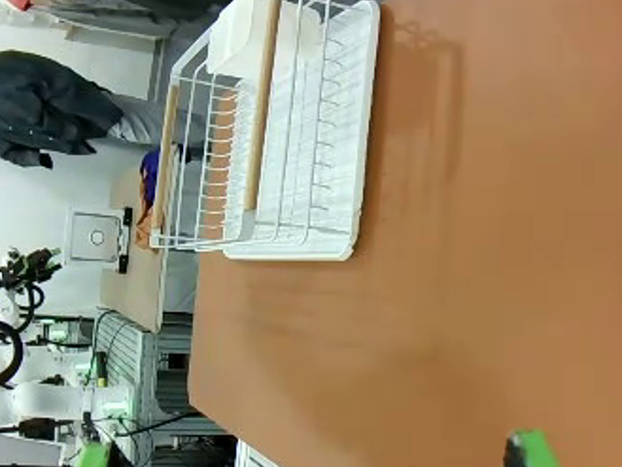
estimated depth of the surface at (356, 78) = 83.9 cm.
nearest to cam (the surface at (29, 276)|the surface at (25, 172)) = The surface at (29, 276).
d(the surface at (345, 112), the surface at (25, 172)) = 289.8 cm.
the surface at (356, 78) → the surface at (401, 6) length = 11.0 cm.
